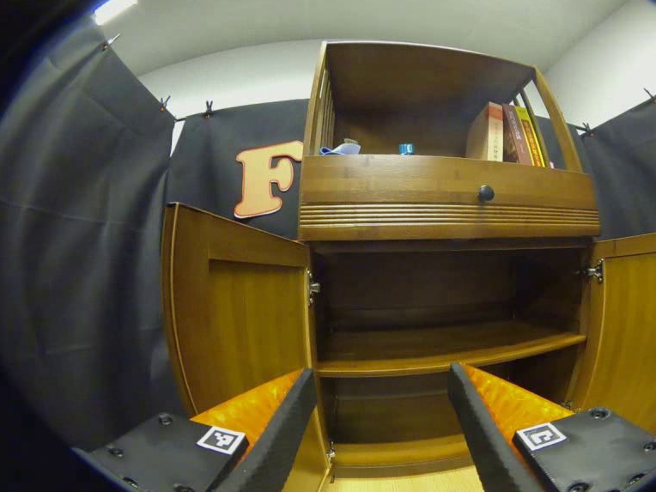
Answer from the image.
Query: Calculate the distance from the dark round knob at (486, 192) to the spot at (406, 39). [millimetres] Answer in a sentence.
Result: The distance of the dark round knob at (486, 192) from the spot at (406, 39) is about 2326 mm.
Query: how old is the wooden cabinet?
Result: can't tell its age from a photo.
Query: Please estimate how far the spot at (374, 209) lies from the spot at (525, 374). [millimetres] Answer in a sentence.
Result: Between the spot at (374, 209) and the spot at (525, 374), the distance is 716 mm.
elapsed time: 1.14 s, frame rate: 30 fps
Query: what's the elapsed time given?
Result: 1.14 s
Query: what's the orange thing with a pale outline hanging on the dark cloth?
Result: it's a big letter f.
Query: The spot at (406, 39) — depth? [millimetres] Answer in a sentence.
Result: The z-distance from the camera to the spot at (406, 39) is 1636 mm.
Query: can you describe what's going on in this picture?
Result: a wooden cabinet stands with its lower doors swung open, showing mostly empty shelves, and there are a few books and a couple of small blue things up top. dark cloth hangs around it, with a big orange letter f on the left. two gripper fingers with orange parts and black-and-white square markers reach in from the bottom.
